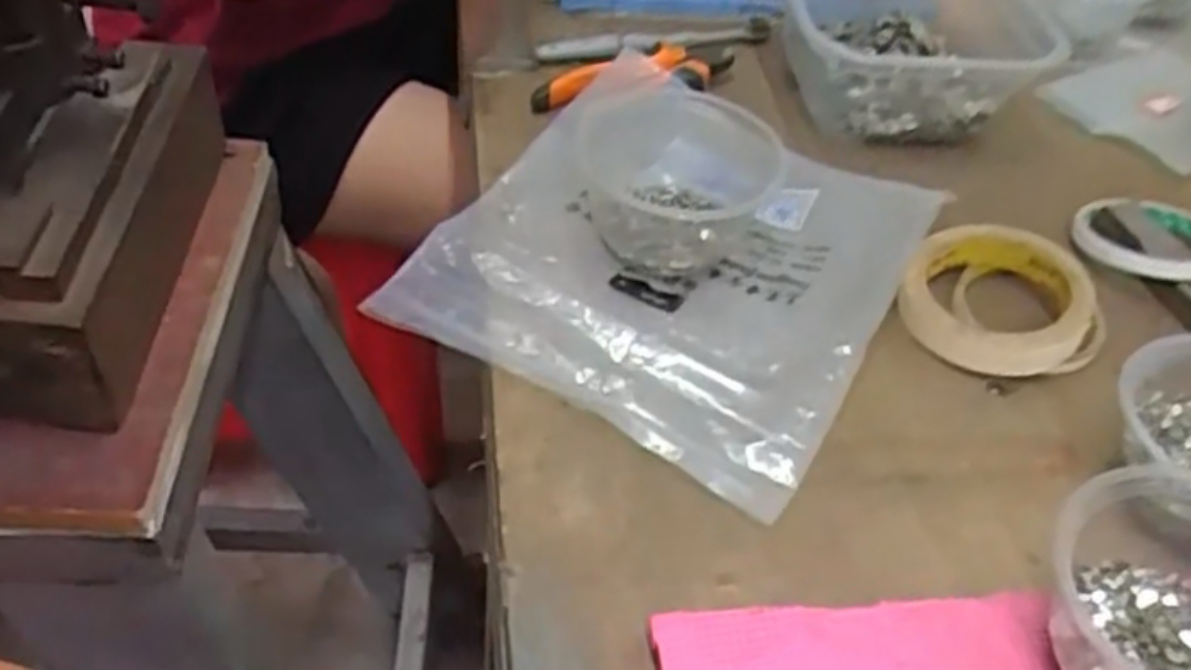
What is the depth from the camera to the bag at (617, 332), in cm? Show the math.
Edges: (426, 237), (823, 442)
True span across the line of sight ≈ 25.2 cm
Span in pixels = √((823 − 426)² + (442 − 237)²) = 447 px
Focal length ≈ 1030 px
Distance = focal length × true span / span in pixels = 1030 × 25.2 / 447 = 58.1 cm
